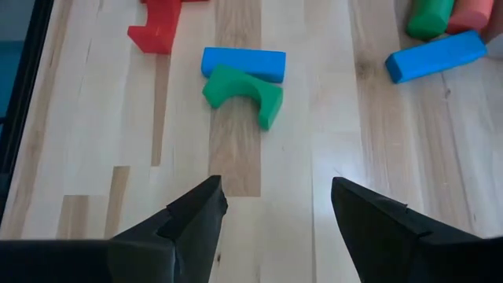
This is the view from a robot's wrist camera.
- Determine the lateral and vertical displacement of the end effector required to align it with the green arch block located at <240, 88> in the end effector's frame.
- It needs 25 mm left and 21 mm up.
- Relative move from jaws to the blue block located at <244, 63>?
- 23 mm left, 42 mm up and 142 mm forward in the hand's frame.
- What forward advance puts the fingertips level with the green arch block located at <240, 88>?
- Roughly 129 mm ahead of the tips.
